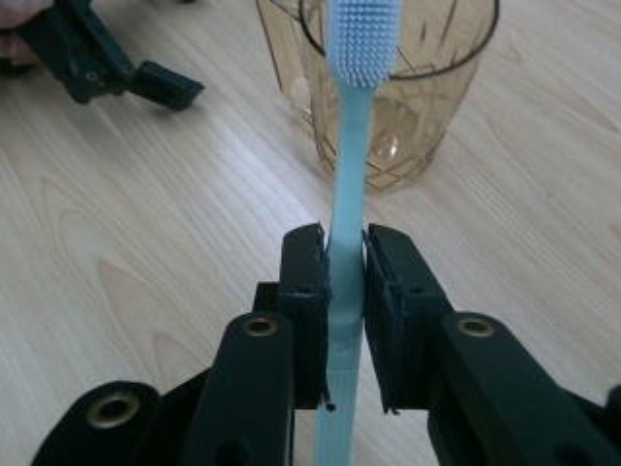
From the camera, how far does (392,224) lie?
0.239 meters

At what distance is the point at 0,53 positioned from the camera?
0.785 ft

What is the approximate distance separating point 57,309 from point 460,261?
222 millimetres

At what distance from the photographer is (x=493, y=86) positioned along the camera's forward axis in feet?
0.885

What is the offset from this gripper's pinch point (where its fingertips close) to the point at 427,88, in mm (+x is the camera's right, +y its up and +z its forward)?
(34, 59, 40)

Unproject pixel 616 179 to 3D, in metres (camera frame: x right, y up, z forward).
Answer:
(0.176, 0.031, 0.242)

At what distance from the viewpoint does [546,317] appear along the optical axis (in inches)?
8.51

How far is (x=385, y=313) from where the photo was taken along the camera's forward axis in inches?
3.25

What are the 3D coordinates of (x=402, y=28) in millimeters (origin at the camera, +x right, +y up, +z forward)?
(48, 106, 217)

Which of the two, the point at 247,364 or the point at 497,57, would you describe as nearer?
the point at 247,364

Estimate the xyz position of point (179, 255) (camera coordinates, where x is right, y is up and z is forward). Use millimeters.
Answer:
(-74, -13, 239)

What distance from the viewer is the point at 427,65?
0.744 ft

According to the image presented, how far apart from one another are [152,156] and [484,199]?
202 millimetres

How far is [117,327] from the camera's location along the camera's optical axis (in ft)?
0.737

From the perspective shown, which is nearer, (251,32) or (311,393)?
(311,393)

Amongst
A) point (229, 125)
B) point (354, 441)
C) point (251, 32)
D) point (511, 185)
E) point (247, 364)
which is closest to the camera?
point (247, 364)

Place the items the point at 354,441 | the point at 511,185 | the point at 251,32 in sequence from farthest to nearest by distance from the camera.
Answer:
the point at 251,32
the point at 511,185
the point at 354,441

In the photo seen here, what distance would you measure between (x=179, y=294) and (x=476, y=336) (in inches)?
7.54

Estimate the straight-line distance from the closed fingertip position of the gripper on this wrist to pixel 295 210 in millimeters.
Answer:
136

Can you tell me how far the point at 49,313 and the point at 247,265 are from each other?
11.1cm

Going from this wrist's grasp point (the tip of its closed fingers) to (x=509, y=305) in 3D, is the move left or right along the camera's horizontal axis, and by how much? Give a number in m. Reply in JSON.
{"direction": "right", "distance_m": 0.095}

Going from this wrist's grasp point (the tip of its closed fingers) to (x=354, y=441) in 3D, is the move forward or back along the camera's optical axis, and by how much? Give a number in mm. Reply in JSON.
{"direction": "forward", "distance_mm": 87}

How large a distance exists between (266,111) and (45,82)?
15.8cm

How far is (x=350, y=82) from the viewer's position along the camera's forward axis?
0.304 feet

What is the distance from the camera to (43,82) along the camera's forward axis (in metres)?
0.289

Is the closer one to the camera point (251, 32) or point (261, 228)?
point (261, 228)

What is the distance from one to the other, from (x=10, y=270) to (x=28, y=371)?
0.060 m
